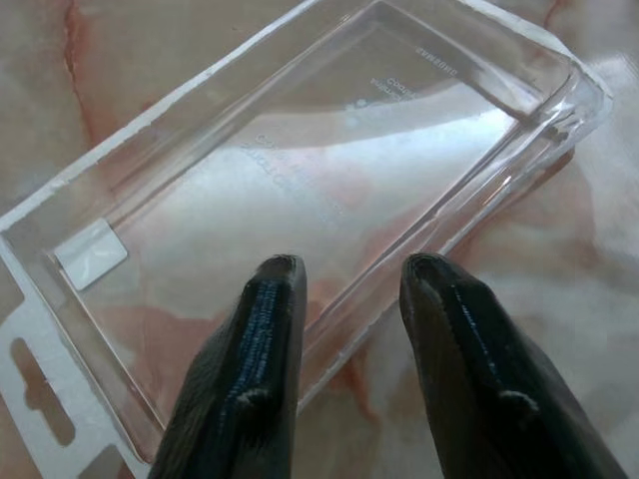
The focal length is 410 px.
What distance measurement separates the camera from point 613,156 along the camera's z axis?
0.419ft

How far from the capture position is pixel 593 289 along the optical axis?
114 millimetres

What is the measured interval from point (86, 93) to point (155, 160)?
52 mm

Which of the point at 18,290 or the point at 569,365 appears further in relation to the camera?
the point at 18,290

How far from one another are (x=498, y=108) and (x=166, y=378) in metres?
0.14

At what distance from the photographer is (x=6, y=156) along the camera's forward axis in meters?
0.15

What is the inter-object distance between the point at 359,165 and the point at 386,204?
0.02 metres

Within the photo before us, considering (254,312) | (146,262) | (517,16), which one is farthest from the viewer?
(517,16)

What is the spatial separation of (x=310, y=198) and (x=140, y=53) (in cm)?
10.5

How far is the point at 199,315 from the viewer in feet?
0.40

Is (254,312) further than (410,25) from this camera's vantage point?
No

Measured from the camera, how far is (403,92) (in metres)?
0.15

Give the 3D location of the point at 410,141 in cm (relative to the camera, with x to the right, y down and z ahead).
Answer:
(3.0, -3.3, 13.7)

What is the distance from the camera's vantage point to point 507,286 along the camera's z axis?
0.380ft

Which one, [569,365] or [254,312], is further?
[569,365]

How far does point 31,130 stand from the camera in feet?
0.52

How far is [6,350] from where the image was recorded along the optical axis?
4.81 inches

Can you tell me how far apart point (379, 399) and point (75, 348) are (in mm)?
91

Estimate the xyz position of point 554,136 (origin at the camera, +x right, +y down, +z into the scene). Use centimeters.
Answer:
(7.6, -3.4, 13.2)

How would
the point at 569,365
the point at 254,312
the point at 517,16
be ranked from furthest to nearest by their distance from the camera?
the point at 517,16 > the point at 569,365 > the point at 254,312

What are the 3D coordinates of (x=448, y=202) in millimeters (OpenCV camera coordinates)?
(39, -11, 127)

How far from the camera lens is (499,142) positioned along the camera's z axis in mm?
133

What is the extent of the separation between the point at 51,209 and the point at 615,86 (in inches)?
7.91
